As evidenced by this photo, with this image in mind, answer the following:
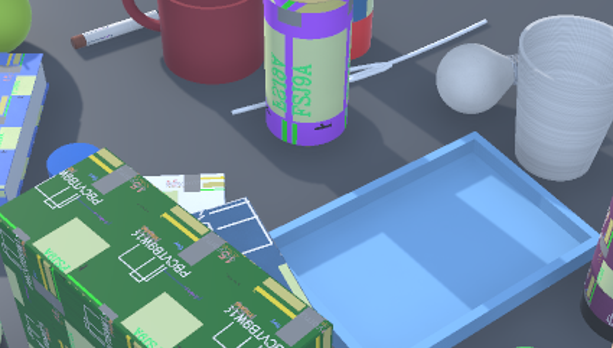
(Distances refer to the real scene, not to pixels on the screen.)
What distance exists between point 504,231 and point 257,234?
209mm

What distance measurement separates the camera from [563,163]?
75.1cm

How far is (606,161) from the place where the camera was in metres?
0.786

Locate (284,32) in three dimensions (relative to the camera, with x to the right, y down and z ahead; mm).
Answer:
(-15, -102, 715)

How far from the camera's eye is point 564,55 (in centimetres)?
76.9

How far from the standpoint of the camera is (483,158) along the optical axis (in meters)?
0.777

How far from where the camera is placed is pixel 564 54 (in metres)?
0.768

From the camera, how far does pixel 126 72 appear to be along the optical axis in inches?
33.78

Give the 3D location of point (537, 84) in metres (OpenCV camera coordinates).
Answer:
(0.169, -0.066, 0.707)

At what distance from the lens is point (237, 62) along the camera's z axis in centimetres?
84.0

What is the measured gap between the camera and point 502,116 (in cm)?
82.5
